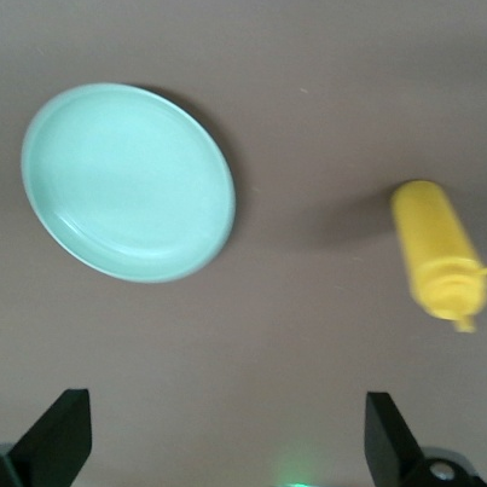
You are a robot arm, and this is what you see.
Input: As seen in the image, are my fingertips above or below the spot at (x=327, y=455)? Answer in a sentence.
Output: The fingertips appear above the spot at (x=327, y=455) in the image.
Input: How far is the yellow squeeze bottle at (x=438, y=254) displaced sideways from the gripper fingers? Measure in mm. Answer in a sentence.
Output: The lateral shift required before the jaws line up with the yellow squeeze bottle at (x=438, y=254) is 132 millimeters right.
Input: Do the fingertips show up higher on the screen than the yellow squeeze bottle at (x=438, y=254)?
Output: No.
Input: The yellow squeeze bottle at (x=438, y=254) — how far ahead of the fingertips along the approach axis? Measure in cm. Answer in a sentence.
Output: The axial distance from the jaws to the yellow squeeze bottle at (x=438, y=254) is 16.1 centimeters.
